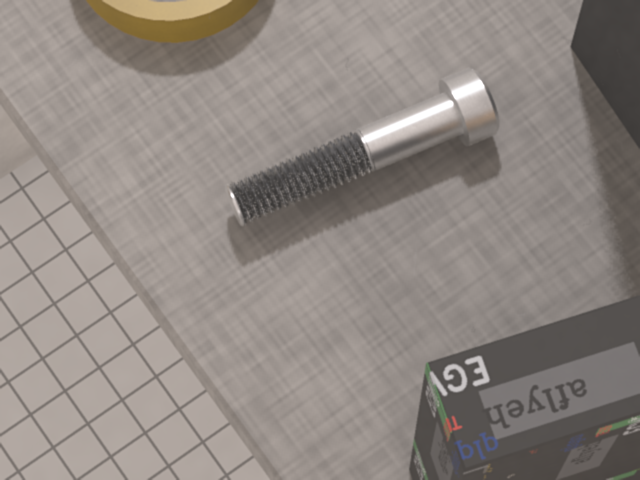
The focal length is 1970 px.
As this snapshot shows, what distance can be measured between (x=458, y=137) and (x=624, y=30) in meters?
0.096

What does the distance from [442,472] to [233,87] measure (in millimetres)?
241

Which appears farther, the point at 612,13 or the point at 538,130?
the point at 538,130

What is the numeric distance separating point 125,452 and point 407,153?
0.953m

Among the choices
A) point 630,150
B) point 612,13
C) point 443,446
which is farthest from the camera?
point 630,150

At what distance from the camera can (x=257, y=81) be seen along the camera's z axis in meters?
0.865

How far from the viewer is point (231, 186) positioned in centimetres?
83.0

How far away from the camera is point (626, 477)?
2.488ft

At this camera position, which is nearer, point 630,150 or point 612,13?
point 612,13

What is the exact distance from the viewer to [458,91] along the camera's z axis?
0.829 meters

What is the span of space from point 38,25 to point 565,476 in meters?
0.325

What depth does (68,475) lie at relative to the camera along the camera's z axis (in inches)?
68.19

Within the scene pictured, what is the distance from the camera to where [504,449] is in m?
0.632

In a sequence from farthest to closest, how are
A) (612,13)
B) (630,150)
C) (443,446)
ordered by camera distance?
(630,150) → (612,13) → (443,446)

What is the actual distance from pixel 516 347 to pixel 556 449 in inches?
1.45

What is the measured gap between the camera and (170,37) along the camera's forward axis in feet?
2.840

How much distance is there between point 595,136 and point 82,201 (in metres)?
0.224

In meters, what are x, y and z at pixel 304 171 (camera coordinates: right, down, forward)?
(-0.006, -0.029, 0.826)

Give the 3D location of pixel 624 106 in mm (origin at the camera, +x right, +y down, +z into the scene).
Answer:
(130, -57, 843)

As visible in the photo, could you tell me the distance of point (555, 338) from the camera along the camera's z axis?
2.111 feet

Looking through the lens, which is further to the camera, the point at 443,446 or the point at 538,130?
the point at 538,130

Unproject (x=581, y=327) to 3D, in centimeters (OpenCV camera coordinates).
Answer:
(8.5, 2.9, 64.4)

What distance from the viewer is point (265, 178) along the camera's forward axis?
2.714 feet
